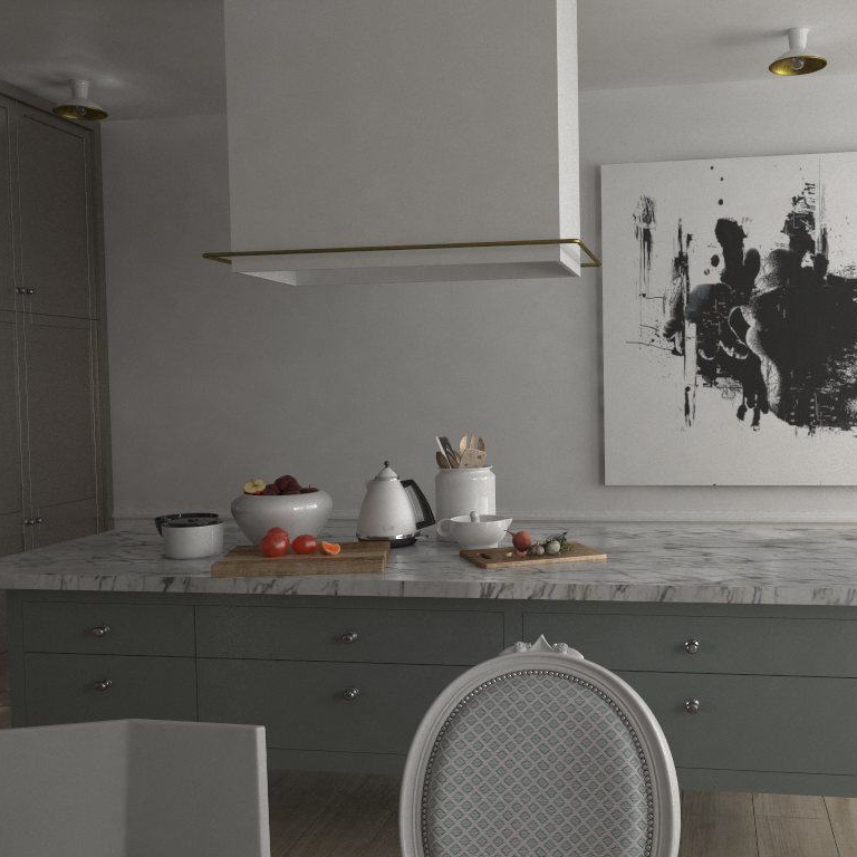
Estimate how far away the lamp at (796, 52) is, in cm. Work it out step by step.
Endpoints: (769, 65), (826, 65)
Actual size ≈ 19.7 cm
Size in pixels = 826 − 769 = 57 px
Focal length ≈ 990 px
Distance = focal length × actual size / size in pixels = 990 × 19.7 / 57 = 342.2 cm
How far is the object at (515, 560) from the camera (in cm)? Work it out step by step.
Endpoints: (467, 560), (601, 551)
Actual size ≈ 34.4 cm
Size in pixels = √((601 − 467)² + (560 − 551)²) = 134 px
Distance = focal length × actual size / size in pixels = 990 × 34.4 / 134 = 254.1 cm
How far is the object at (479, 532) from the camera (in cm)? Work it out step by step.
Endpoints: (437, 528), (511, 522)
Actual size ≈ 20.4 cm
Size in pixels = √((511 − 437)² + (528 − 522)²) = 74 px
Distance = focal length × actual size / size in pixels = 990 × 20.4 / 74 = 272.9 cm
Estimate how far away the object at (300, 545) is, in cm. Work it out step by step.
Endpoints: (258, 548), (339, 545)
Actual size ≈ 20.1 cm
Size in pixels = √((339 − 258)² + (548 − 545)²) = 81 px
Distance = focal length × actual size / size in pixels = 990 × 20.1 / 81 = 245.7 cm
